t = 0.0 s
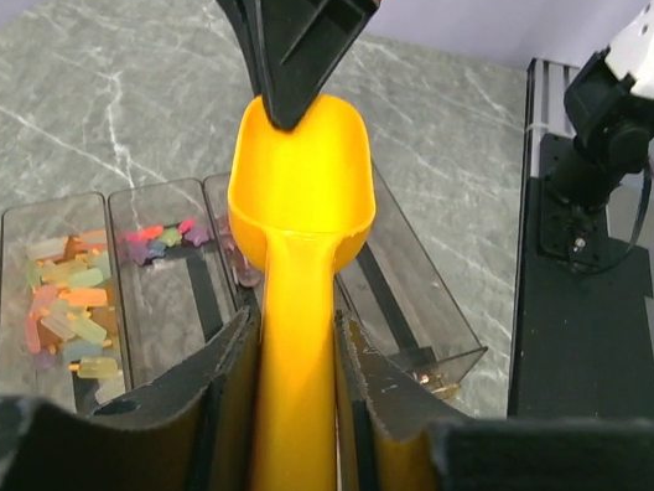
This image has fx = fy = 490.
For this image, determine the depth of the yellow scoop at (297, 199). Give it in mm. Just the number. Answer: 222
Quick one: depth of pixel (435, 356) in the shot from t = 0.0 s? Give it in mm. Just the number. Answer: 404
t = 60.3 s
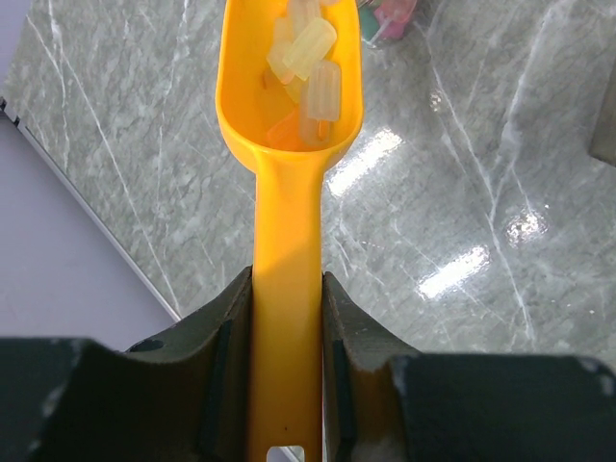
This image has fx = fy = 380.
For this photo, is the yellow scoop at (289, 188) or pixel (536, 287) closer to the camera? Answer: yellow scoop at (289, 188)
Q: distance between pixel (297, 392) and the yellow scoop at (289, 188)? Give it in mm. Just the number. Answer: 66
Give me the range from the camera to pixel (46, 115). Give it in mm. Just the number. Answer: 456
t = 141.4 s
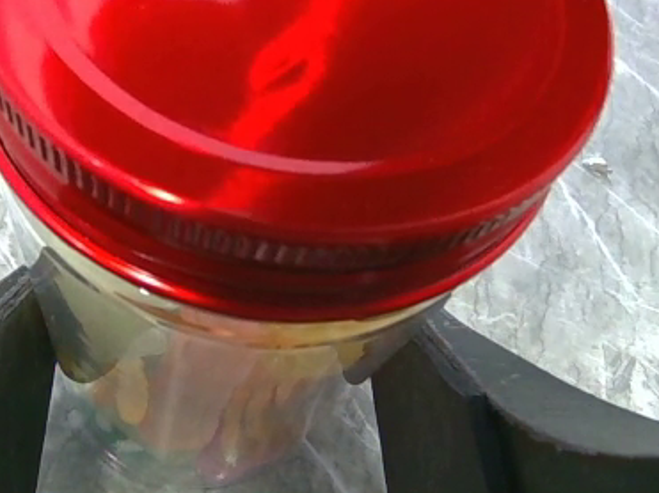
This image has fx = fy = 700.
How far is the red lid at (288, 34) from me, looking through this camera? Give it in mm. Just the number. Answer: 60
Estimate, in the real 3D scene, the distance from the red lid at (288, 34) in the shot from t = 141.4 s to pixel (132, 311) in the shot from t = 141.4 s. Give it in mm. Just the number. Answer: 31
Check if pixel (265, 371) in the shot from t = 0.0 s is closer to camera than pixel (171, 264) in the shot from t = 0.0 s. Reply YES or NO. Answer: YES
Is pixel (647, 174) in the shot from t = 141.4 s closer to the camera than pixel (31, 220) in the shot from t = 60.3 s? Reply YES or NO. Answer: YES
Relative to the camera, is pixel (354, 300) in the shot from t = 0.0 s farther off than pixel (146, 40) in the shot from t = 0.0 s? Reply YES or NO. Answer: NO
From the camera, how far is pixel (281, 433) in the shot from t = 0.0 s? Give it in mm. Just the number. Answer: 120
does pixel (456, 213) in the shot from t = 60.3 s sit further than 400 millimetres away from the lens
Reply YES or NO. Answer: NO
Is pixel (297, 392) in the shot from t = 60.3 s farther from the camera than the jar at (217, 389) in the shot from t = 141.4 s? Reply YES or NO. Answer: YES
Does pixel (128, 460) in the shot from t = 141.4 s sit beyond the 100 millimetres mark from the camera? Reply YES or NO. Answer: YES
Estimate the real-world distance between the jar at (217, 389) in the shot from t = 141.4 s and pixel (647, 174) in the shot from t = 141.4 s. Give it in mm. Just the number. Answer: 191
